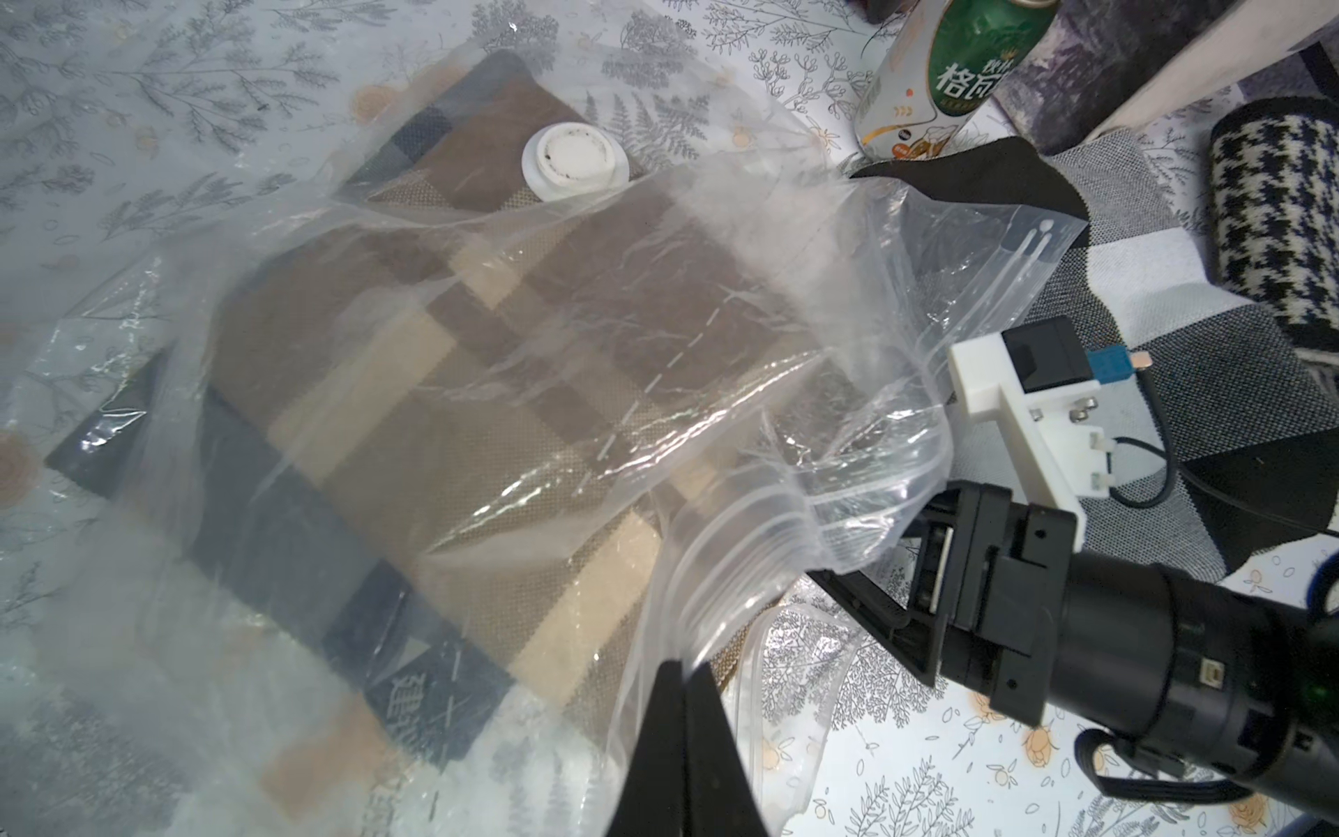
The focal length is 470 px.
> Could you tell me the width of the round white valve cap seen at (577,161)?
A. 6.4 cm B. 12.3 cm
A
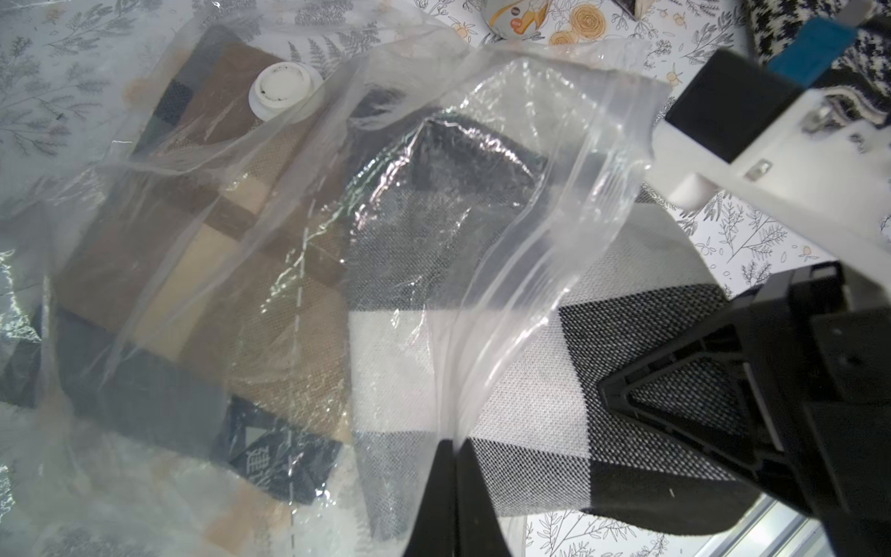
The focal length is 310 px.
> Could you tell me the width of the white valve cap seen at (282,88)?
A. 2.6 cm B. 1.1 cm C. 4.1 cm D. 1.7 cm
C
